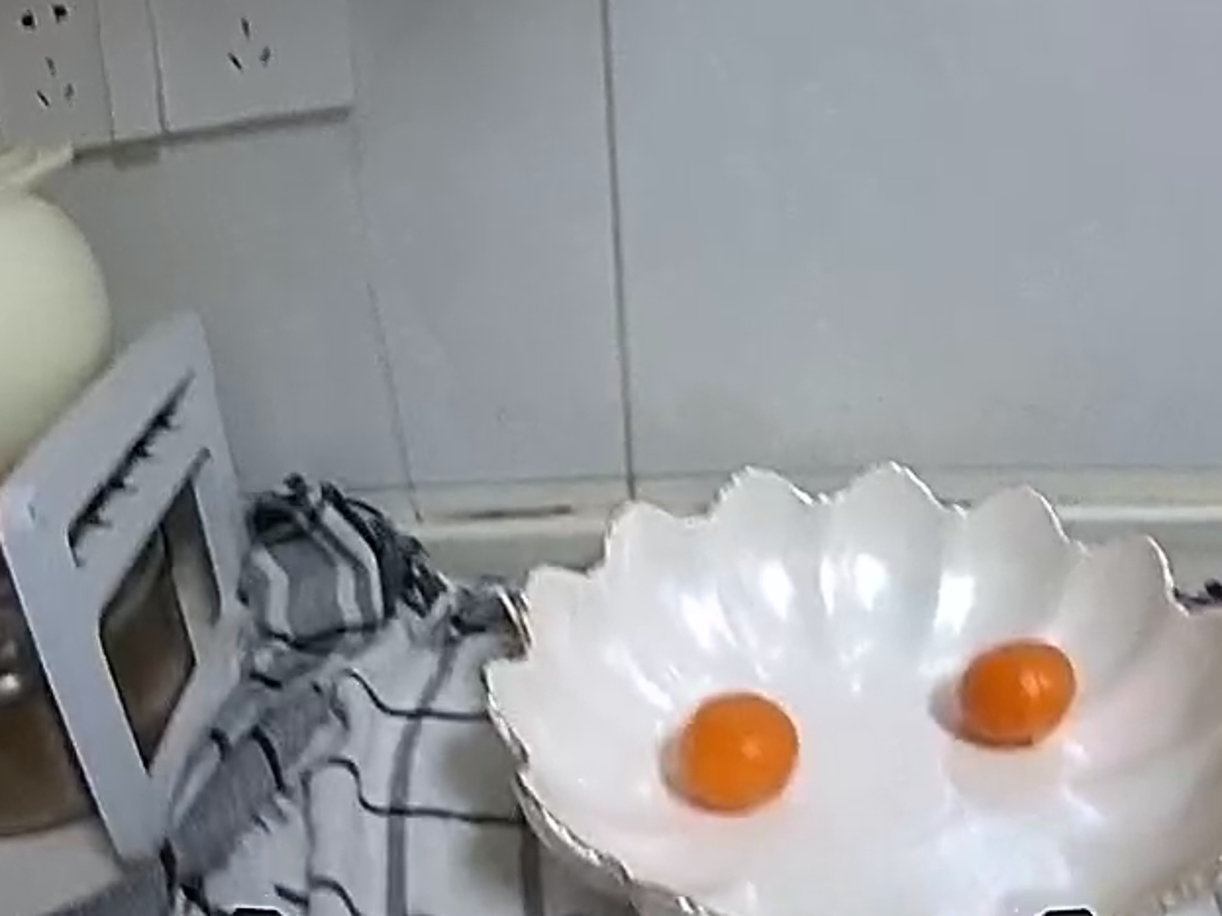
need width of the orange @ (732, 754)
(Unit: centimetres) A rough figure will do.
Approx. 4 cm.
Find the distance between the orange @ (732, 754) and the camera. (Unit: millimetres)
Approx. 429 mm.
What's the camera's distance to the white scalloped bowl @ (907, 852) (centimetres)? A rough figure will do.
Approx. 42 cm.
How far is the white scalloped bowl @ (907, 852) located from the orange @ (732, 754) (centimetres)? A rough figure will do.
Approx. 7 cm.
